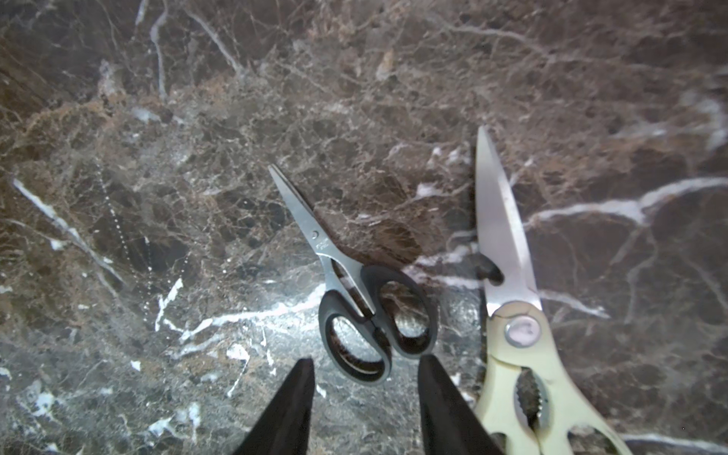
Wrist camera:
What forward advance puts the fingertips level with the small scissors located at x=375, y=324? Approximately 0.036 m.
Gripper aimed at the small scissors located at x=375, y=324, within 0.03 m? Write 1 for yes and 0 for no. 1
